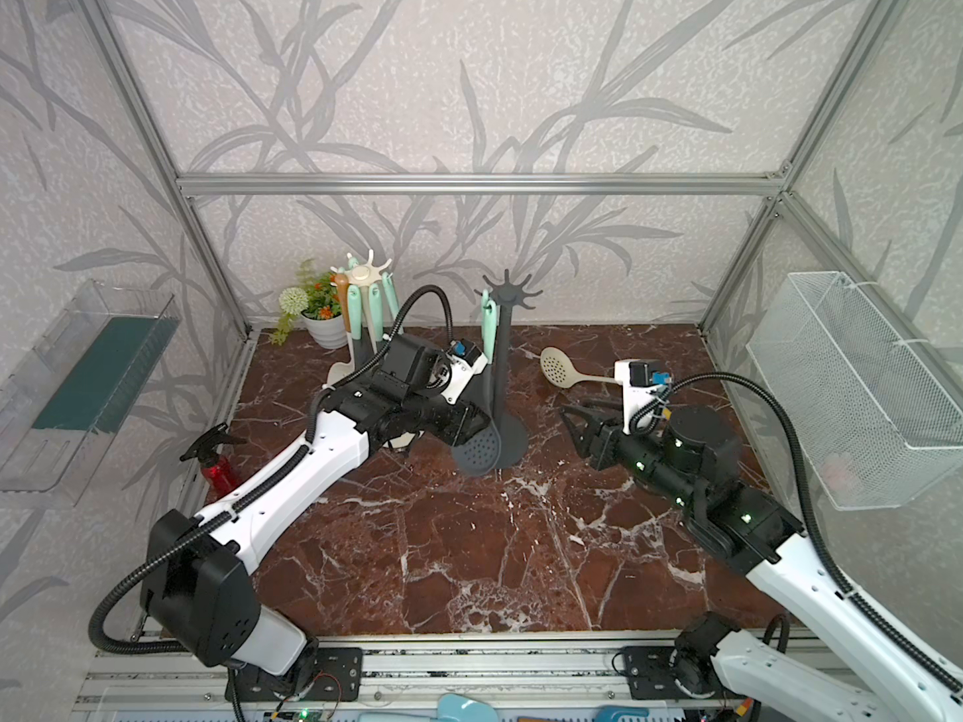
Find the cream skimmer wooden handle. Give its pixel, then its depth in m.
(342, 280), 0.727 m
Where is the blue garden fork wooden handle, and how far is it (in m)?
(607, 717), 0.699 m
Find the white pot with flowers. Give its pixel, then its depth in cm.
(322, 323), 109.7 cm
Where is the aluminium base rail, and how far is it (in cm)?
(515, 670), 76.4 cm
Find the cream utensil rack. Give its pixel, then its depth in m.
(366, 274), 0.743 m
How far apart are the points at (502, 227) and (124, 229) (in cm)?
71.2
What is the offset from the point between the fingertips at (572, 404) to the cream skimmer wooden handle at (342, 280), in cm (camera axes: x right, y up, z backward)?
-33.6, 18.4, -2.4
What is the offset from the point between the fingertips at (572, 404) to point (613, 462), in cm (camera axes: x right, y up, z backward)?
3.8, -7.0, 6.6
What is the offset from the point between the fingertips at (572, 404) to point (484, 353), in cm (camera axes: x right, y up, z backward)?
-12.4, 7.5, -3.1
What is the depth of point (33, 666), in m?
0.660
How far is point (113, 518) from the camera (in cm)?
81.8
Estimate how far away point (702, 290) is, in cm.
119.1
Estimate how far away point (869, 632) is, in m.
0.431
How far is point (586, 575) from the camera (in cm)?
84.6
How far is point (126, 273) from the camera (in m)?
0.848
